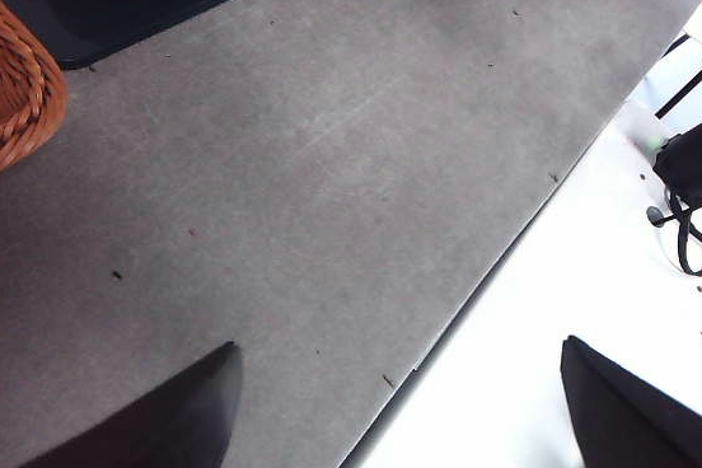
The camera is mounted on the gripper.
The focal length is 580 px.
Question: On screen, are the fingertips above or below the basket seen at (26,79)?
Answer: below

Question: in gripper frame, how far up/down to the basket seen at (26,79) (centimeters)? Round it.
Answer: 4 up

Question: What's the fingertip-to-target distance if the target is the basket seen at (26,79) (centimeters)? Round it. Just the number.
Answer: 23

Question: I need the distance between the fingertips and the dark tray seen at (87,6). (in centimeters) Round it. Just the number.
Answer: 32

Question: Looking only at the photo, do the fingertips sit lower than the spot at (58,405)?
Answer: no

